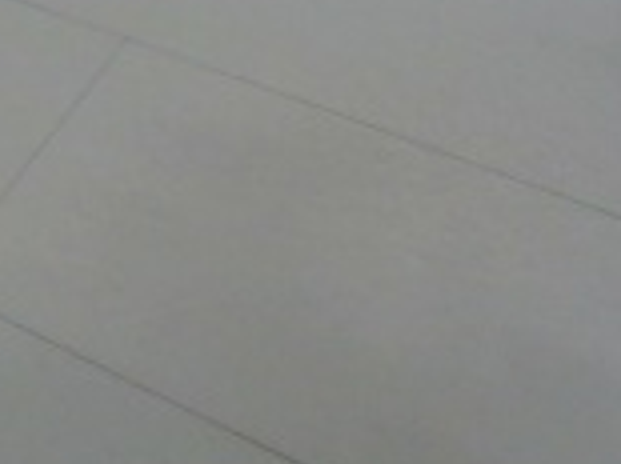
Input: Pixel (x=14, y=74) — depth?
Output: 244 mm.
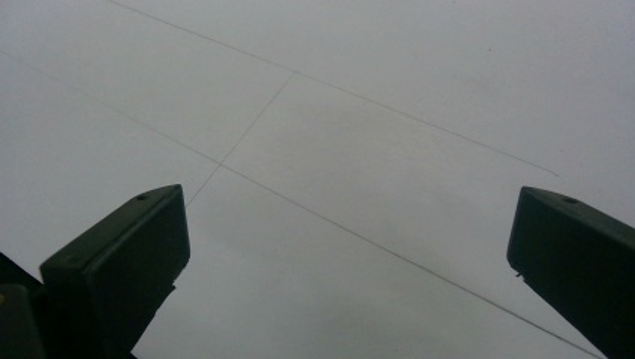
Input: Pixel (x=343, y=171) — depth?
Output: 205 mm.
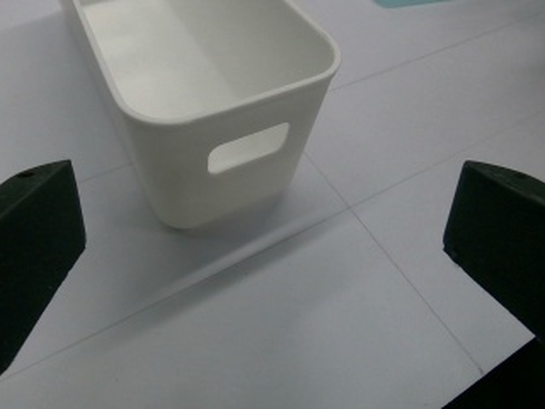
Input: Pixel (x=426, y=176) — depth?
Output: 255 mm.
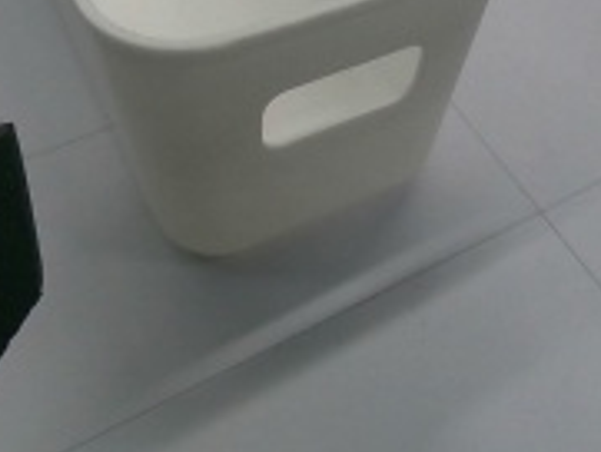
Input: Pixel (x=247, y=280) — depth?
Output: 210 mm.
